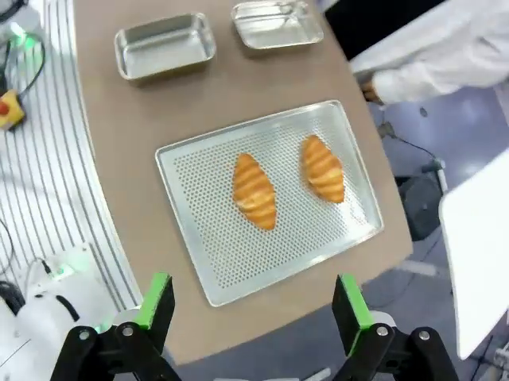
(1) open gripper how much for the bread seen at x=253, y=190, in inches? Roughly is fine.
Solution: 3 in.
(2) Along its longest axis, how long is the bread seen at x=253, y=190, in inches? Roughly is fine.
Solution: 5 in.
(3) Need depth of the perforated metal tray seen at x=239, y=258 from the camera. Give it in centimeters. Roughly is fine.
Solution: 53 cm.
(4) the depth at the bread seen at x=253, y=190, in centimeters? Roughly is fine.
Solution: 50 cm.
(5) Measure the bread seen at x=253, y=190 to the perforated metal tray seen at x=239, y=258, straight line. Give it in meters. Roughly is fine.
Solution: 0.13 m.
